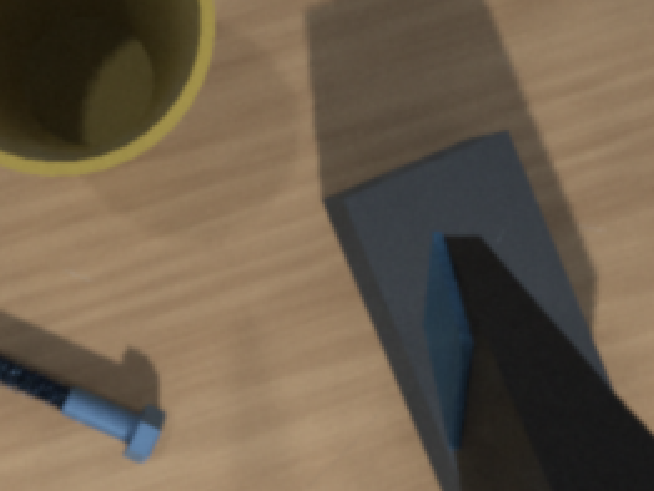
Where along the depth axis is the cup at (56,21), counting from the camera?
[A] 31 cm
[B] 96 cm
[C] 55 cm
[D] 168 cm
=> A
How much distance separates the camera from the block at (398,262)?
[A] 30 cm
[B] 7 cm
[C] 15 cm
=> A
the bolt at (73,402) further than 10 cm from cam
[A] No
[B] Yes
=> B
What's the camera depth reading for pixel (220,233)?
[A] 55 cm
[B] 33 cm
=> B
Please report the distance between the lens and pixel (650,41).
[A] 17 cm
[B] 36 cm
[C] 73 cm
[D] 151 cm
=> B
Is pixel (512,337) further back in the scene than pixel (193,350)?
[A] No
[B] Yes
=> A
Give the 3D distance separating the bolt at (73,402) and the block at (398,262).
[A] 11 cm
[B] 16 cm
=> A
